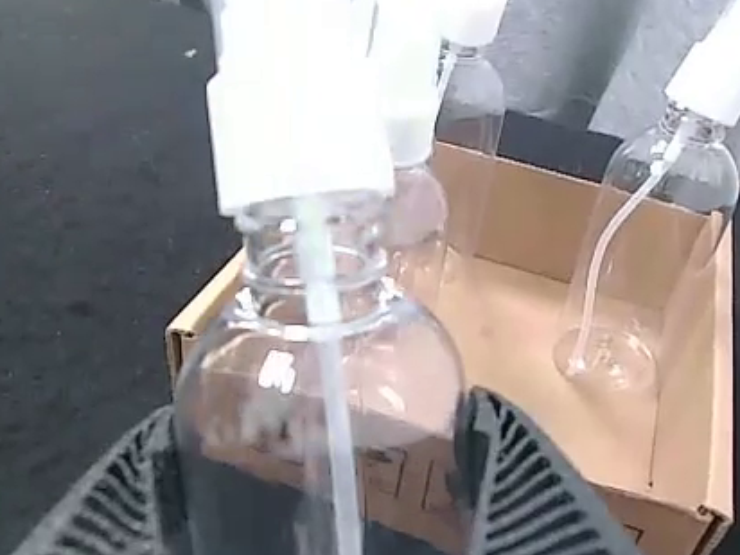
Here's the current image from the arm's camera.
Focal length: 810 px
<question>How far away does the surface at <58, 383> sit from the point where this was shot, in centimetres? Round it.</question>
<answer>27 centimetres</answer>
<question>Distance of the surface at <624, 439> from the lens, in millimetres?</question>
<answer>275 millimetres</answer>
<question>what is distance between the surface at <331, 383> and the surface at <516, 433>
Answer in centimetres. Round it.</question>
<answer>3 centimetres</answer>
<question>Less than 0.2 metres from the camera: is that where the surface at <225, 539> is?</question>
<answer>yes</answer>
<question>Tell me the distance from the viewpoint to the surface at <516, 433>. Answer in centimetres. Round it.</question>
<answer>11 centimetres</answer>
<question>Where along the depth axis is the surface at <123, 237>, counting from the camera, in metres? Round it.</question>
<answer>0.33 metres</answer>
